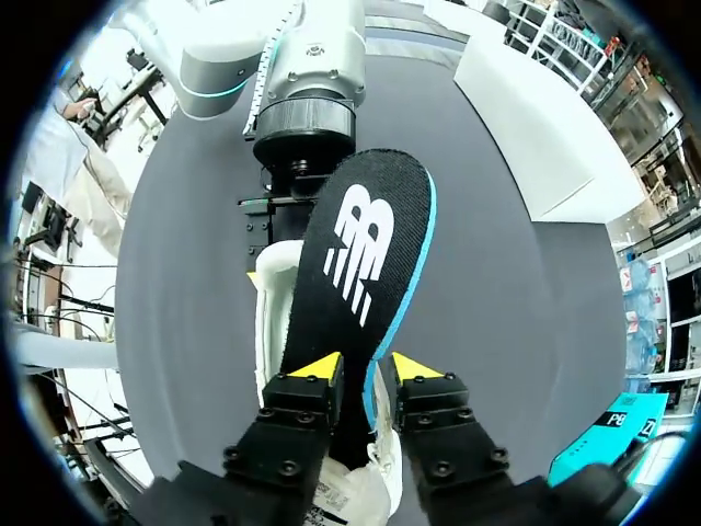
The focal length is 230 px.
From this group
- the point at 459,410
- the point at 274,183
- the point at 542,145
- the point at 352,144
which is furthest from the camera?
the point at 542,145

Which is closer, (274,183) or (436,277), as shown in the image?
(274,183)

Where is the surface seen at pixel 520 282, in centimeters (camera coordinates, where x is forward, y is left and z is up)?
(24.7, -19.6, -1.6)

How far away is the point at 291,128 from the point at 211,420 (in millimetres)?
299

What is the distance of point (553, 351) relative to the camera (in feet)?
0.74

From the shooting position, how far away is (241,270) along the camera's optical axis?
228 millimetres

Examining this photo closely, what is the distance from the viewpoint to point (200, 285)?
22.0 centimetres

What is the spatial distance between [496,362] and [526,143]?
0.995 ft

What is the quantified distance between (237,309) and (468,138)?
0.41m

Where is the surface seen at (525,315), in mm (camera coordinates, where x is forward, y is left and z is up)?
(237, -199, -57)

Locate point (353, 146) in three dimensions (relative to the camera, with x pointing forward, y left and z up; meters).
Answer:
(0.127, 0.009, 0.076)

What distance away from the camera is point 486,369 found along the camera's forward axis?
0.715 feet

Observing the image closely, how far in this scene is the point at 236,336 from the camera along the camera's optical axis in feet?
0.69

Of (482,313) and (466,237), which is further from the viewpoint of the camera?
(466,237)

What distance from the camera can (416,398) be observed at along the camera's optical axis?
7.3cm

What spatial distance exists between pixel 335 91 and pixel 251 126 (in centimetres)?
8.7

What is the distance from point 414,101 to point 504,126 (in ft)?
0.53

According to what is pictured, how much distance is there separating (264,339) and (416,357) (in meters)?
0.15

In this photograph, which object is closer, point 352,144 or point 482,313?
point 352,144

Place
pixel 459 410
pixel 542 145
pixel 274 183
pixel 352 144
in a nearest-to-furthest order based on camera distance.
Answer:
1. pixel 459 410
2. pixel 352 144
3. pixel 274 183
4. pixel 542 145

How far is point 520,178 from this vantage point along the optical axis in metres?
0.27

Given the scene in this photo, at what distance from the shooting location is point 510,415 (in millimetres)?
203

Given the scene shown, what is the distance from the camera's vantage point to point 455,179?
278 mm
